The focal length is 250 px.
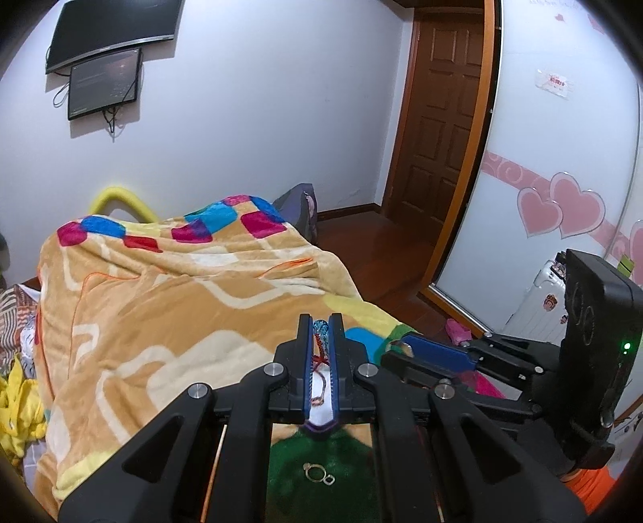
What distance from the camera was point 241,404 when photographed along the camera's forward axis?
2.40 inches

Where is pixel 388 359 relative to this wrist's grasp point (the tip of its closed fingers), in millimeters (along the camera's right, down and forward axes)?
(43, 30, 17)

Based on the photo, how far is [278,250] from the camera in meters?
0.649

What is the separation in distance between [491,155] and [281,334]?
1.083 metres

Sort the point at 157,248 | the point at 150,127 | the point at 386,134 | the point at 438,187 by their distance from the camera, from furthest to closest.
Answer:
1. the point at 386,134
2. the point at 438,187
3. the point at 150,127
4. the point at 157,248

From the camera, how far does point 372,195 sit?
2209 millimetres

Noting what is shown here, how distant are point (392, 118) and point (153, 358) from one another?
2.183m

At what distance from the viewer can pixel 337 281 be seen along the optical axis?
1.931 feet

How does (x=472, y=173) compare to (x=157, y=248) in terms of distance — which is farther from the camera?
(x=472, y=173)

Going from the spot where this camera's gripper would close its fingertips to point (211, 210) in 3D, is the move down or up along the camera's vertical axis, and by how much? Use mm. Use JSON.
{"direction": "up", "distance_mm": 187}

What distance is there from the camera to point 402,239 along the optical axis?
6.229 ft

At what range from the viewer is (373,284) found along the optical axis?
1.387 metres

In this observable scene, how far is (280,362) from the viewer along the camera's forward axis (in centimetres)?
8.6

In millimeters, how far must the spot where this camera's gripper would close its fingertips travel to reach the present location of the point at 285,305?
265

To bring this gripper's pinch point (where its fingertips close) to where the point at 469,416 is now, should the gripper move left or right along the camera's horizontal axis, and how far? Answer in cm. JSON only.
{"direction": "right", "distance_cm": 4.3}

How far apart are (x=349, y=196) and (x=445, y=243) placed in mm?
1098

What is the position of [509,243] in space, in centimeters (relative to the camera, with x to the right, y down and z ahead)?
(83.0, -7.1, 86.3)

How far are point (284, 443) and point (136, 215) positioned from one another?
1345 millimetres

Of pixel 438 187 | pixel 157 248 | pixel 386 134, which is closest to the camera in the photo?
pixel 157 248

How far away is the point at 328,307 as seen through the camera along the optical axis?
1.300ft

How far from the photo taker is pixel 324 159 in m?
1.672

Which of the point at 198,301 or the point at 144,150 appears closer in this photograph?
the point at 198,301

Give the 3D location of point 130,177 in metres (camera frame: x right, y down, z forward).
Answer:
(-0.996, -0.425, 0.952)

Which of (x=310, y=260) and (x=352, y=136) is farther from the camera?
(x=352, y=136)

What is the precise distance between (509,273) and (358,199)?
1466 millimetres

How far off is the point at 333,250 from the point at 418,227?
80.9cm

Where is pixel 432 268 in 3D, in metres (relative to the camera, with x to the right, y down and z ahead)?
(0.582, 0.047, 1.210)
